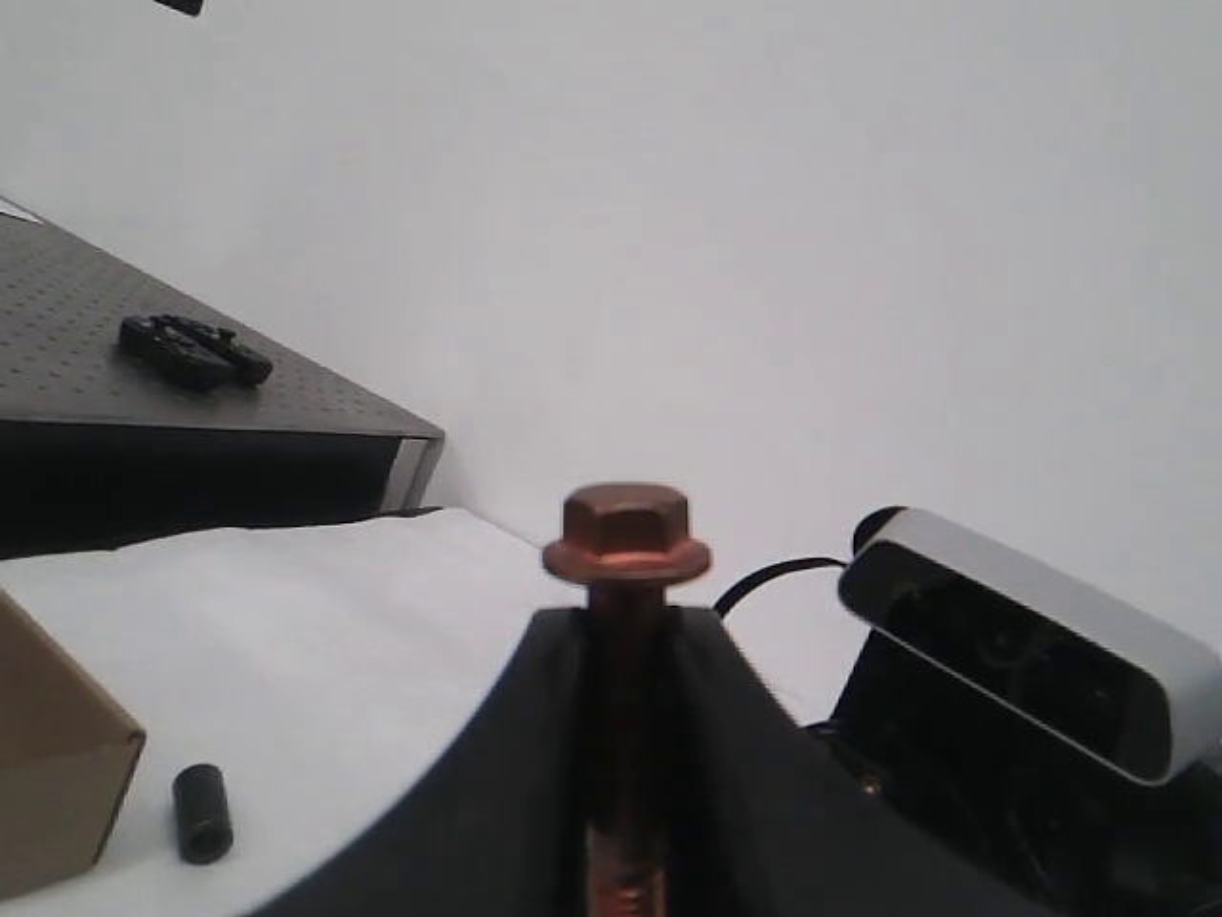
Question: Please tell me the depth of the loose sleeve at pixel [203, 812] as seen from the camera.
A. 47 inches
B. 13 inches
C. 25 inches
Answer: B.

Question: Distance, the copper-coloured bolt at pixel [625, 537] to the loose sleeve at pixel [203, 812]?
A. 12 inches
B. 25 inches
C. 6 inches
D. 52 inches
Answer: A.

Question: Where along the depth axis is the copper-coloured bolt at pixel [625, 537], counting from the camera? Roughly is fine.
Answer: 4 inches

